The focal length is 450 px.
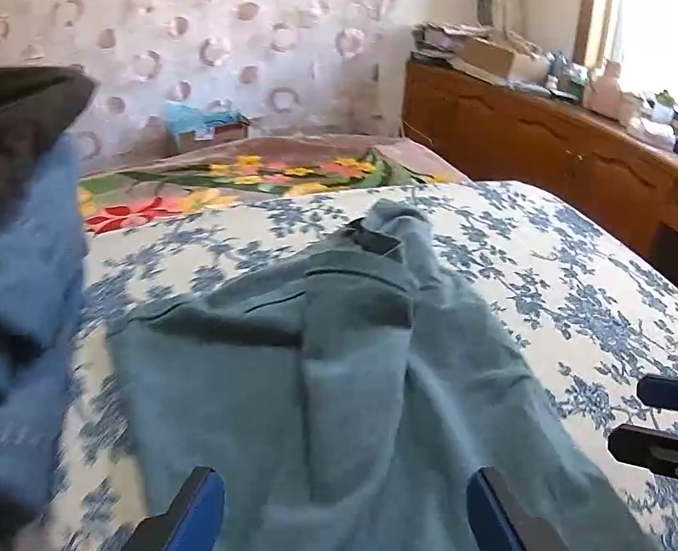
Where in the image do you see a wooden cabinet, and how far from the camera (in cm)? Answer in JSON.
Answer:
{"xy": [609, 187], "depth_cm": 130.5}

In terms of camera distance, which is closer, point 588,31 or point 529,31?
point 588,31

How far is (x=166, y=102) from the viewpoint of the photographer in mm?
1831

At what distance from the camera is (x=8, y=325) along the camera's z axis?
15.6 centimetres

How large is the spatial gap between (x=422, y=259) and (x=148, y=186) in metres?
1.068

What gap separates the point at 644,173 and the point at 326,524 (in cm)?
146.5

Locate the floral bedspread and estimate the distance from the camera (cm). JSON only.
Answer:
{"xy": [609, 311], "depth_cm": 30.7}

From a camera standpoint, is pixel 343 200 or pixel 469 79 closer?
pixel 343 200

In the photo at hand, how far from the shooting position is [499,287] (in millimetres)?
318

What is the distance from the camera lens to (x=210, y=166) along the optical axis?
1251 mm

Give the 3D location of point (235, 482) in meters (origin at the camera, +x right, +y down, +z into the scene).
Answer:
(-0.045, 0.086, 0.172)

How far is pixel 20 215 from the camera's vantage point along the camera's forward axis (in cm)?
18.9

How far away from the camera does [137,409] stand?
0.200 m

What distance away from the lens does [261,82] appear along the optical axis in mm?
1957

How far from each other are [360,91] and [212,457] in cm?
221.8

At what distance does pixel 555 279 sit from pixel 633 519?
226mm

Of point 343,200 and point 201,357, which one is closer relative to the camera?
point 201,357

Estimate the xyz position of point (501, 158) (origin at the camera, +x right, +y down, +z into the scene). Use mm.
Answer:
(665, -512, 1759)

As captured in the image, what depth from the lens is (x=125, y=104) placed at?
1.745 m
